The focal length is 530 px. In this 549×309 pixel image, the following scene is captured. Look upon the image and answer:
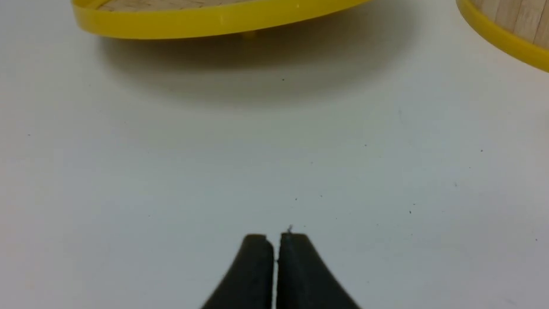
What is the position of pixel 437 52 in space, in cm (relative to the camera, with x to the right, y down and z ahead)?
(12.5, -7.9, 41.1)

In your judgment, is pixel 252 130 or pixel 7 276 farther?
pixel 252 130

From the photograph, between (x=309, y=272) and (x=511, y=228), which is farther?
(x=511, y=228)

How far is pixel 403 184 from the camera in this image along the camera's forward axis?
0.31 metres

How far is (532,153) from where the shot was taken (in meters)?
0.33

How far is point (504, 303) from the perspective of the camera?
251mm

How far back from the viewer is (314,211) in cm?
29.5

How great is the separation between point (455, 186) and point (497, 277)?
60mm

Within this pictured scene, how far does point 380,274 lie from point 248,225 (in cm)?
7.3

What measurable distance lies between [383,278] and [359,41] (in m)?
0.22

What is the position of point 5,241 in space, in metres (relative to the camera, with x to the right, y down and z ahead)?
(-0.145, 0.047, 0.286)

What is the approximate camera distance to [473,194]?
0.30 meters

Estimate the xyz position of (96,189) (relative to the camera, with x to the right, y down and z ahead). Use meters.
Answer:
(-0.105, 0.020, 0.313)

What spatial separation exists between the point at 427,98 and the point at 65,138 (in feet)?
0.80

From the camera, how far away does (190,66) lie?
1.332ft

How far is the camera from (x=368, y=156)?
327 mm

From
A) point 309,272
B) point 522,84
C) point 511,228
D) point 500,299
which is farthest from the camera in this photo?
point 522,84

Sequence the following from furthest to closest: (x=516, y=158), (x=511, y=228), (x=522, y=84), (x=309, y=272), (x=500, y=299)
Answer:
(x=522, y=84)
(x=516, y=158)
(x=511, y=228)
(x=500, y=299)
(x=309, y=272)

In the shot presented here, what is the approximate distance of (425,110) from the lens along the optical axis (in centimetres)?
35.8

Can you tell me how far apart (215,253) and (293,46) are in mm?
206

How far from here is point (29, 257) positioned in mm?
277

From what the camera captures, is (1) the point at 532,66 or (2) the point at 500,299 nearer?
(2) the point at 500,299

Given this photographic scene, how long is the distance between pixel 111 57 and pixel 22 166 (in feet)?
0.42
